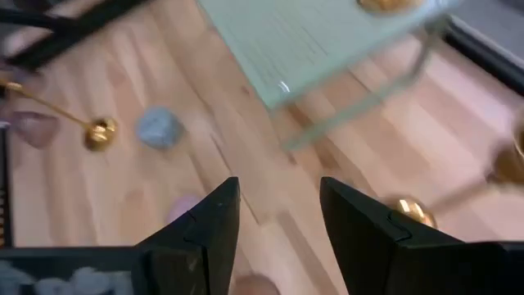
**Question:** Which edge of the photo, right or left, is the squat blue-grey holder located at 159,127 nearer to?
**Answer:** Left

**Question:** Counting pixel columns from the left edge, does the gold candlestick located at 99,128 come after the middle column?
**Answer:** No

